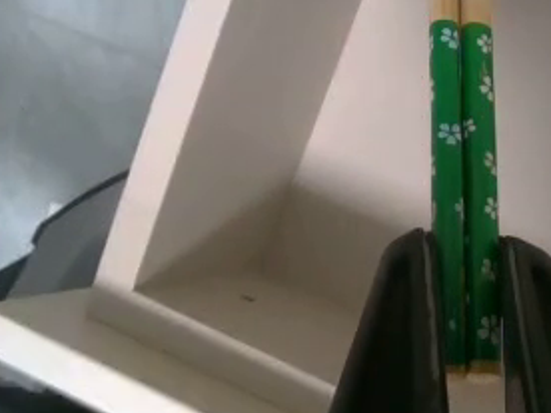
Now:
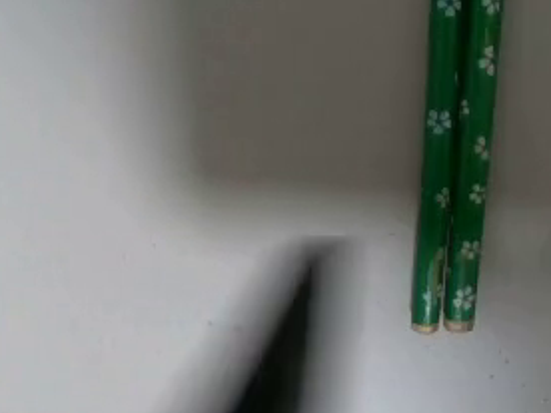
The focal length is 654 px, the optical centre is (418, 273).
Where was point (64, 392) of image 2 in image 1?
[342, 150]
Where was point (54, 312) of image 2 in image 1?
[355, 113]
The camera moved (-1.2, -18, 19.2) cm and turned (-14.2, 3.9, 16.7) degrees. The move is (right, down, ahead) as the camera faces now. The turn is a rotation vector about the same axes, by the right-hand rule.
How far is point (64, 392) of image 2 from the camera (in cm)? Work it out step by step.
Match in image 1: (342, 150)
Lens distortion: small
Corrected for the turn = (342, 150) rotated by (14.2, -3.9, -16.7) degrees = (229, 7)
Disparity in y = 7 - 392 = -385 px
Pixels from centre = 7 - 273 = -266 px
Depth = (focal length * move down - pixels from centre * move ahead) / disparity = (654 * (-18) - (-266) * 19.2) / (-385) = (-11772 - (-5107.2)) / (-385) = -6664.8 / (-385) = 17.3 cm
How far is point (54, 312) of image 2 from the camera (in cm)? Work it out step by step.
Match in image 1: (355, 113)
Lens distortion: small
Corrected for the turn = (355, 113) rotated by (14.2, -3.9, -16.7) degrees = (229, -39)
Disparity in y = -39 - 312 = -351 px
Pixels from centre = -39 - 273 = -312 px
Depth = (focal length * move down - pixels from centre * move ahead) / disparity = (654 * (-18) - (-312) * 19.2) / (-351) = (-11772 - (-5990.4)) / (-351) = -5781.6 / (-351) = 16.5 cm
